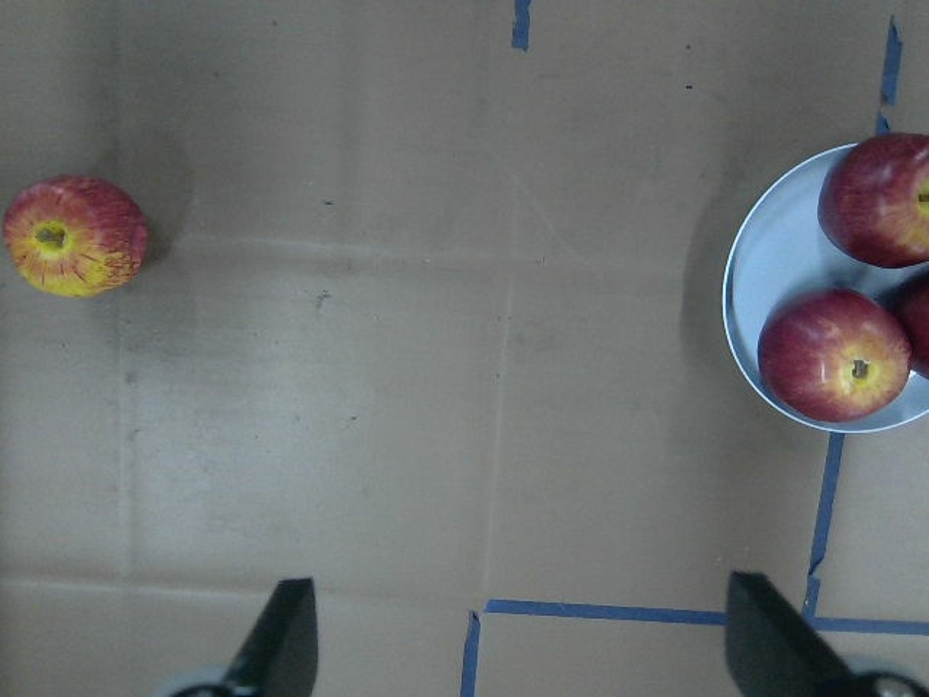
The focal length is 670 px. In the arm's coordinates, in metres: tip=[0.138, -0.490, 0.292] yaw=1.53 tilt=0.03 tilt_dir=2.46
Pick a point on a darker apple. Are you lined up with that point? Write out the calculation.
Darker apple: at (876, 189)
Spot straight below the gripper: (481, 403)
Gap right in the picture ~ 0.215 m
Gap up in the picture ~ 0.125 m
Picture right, in the arm's axes = (cos(yaw), sin(yaw)) = (cos(1.53), sin(1.53)) = (0.041, 0.999)
Picture up, in the arm's axes = (-sin(yaw), cos(yaw)) = (-0.999, 0.041)
Move = gap right * picture right + gap up * picture up = 0.215 * (0.041, 0.999) + 0.125 * (-0.999, 0.041) = (-0.116, 0.220) m
Target = tip + move = (0.138, -0.490) + (-0.116, 0.220) = (0.022, -0.270) m
Distance to move = sqrt((-0.116)**2 + 0.220**2) = 0.249 m
Lined up (within 0.02 m)? 0.249 >= 0.02, so no
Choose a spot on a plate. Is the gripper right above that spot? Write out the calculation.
Plate: at (781, 254)
Spot straight below the gripper: (481, 403)
Gap right in the picture ~ 0.194 m
Gap up in the picture ~ 0.093 m
Picture right, in the arm's axes = (cos(yaw), sin(yaw)) = (cos(1.53), sin(1.53)) = (0.041, 0.999)
Picture up, in the arm's axes = (-sin(yaw), cos(yaw)) = (-0.999, 0.041)
Move = gap right * picture right + gap up * picture up = 0.194 * (0.041, 0.999) + 0.093 * (-0.999, 0.041) = (-0.085, 0.198) m
Target = tip + move = (0.138, -0.490) + (-0.085, 0.198) = (0.053, -0.292) m
Distance to move = sqrt((-0.085)**2 + 0.198**2) = 0.215 m
Lined up (within 0.02 m)? 0.215 >= 0.02, so no
